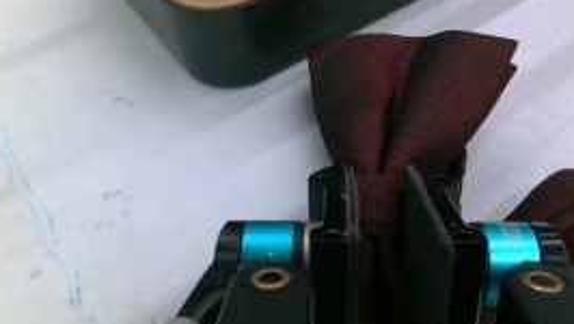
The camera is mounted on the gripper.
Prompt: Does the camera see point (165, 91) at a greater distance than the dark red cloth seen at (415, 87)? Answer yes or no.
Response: Yes.

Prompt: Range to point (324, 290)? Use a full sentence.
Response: The camera is separated from point (324, 290) by 77mm.

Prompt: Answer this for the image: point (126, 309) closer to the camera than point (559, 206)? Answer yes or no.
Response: No.

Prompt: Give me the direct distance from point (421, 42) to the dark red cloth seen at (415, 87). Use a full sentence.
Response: The segment joining point (421, 42) and the dark red cloth seen at (415, 87) has a length of 23mm.

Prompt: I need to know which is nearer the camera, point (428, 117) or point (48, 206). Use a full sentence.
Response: Comparing how far point (428, 117) and point (48, 206) are from the camera, the nearer is point (428, 117).

